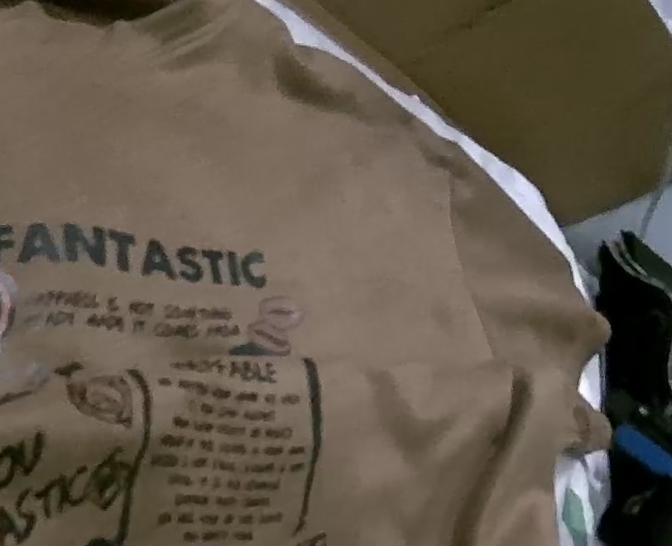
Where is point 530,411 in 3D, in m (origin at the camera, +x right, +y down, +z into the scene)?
(0.100, 0.065, 0.297)

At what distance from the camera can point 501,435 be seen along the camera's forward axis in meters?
0.294

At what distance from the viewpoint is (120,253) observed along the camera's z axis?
0.210m

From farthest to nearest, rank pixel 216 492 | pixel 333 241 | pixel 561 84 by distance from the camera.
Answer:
pixel 561 84 → pixel 333 241 → pixel 216 492

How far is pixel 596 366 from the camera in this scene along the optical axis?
51.4 cm

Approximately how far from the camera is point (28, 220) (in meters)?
0.186

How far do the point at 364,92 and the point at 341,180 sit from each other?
78 mm

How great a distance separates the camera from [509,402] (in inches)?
11.76

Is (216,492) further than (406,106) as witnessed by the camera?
No

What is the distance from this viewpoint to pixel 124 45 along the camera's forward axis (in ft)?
0.837

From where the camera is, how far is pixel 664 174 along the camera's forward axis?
1.698ft

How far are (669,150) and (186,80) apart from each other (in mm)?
435

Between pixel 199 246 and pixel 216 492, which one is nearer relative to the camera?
pixel 216 492

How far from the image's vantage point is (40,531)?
0.142m

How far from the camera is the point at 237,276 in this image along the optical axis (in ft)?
0.817

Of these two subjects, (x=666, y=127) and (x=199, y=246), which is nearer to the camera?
(x=199, y=246)

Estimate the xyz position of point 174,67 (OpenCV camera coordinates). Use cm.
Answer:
(-7.1, -10.0, 27.2)

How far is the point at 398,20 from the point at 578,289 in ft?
0.882

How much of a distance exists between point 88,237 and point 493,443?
211 mm

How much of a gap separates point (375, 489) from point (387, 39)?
385 mm

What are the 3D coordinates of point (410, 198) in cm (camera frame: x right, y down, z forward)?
(4.7, -4.8, 38.5)

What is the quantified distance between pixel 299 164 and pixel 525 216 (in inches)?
9.78

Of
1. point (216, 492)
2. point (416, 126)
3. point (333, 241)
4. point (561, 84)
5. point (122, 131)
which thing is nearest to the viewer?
point (216, 492)
